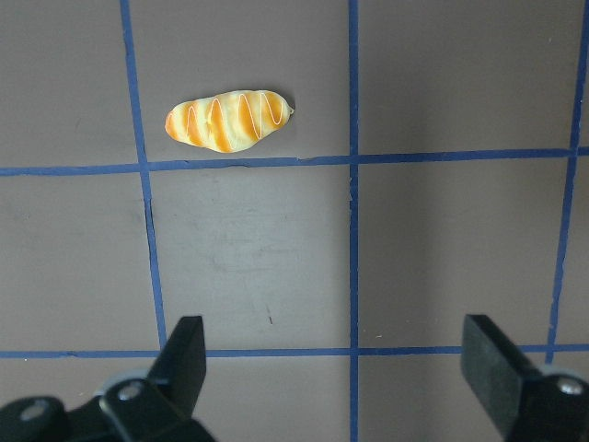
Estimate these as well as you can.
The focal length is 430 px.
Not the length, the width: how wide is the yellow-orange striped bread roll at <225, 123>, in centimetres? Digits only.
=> 5.9
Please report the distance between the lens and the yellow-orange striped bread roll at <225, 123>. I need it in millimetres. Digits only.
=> 442
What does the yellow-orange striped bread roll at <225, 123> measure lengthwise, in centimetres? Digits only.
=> 13.2
